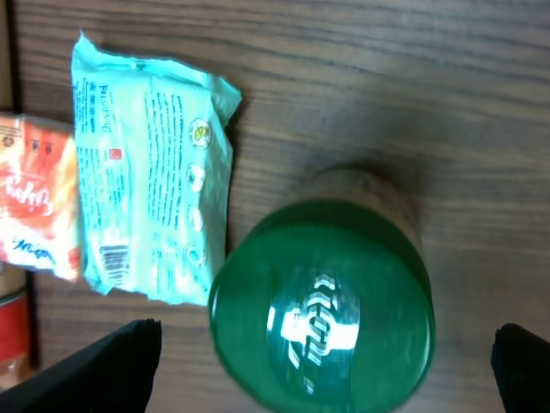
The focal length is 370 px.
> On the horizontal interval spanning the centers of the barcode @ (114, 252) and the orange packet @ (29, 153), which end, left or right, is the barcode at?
Right.
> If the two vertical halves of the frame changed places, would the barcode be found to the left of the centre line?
No.
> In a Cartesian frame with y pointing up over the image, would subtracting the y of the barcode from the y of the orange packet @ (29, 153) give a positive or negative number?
Positive.
